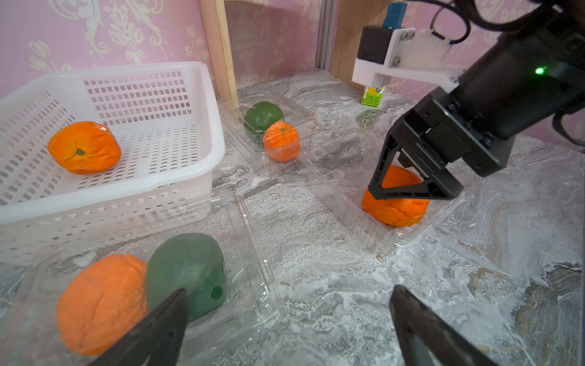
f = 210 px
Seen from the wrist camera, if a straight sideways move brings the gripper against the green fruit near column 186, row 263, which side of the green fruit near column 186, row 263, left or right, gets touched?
right
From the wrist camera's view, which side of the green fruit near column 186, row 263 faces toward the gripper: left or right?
right
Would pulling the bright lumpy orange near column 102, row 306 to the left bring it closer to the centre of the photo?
no
